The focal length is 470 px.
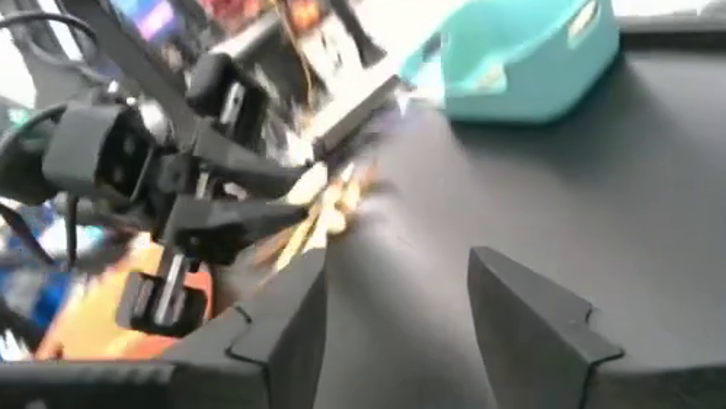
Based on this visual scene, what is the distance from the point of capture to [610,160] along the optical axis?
353 millimetres

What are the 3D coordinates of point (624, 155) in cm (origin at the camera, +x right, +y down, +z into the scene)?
(19.3, -3.7, 34.8)

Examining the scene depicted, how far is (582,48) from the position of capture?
0.406m

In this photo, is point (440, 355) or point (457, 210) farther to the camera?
point (457, 210)

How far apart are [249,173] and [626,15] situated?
39.3 centimetres

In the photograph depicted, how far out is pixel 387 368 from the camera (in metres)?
0.335

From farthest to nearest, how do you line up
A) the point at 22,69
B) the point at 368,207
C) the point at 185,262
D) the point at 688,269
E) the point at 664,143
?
the point at 368,207, the point at 22,69, the point at 664,143, the point at 185,262, the point at 688,269

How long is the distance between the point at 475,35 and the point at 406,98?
0.141 meters

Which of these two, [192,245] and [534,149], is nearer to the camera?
[192,245]

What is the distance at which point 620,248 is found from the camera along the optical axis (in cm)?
29.4

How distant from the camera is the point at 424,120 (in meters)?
0.592

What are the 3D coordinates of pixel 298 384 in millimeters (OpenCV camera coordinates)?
(-12, 33, 87)

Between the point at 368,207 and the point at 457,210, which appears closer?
the point at 457,210

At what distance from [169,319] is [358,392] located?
0.139 m

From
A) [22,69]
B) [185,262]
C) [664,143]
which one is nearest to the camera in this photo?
[185,262]

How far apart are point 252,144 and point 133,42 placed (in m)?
0.296

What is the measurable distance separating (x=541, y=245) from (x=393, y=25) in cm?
466.9

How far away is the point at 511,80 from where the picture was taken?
408mm

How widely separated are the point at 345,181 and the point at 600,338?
0.521m

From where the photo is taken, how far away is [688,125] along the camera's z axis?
0.332 meters

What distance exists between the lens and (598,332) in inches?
2.68

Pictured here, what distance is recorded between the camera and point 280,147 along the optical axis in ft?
2.510

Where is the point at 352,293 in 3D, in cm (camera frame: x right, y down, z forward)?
(-0.9, 7.8, 42.2)
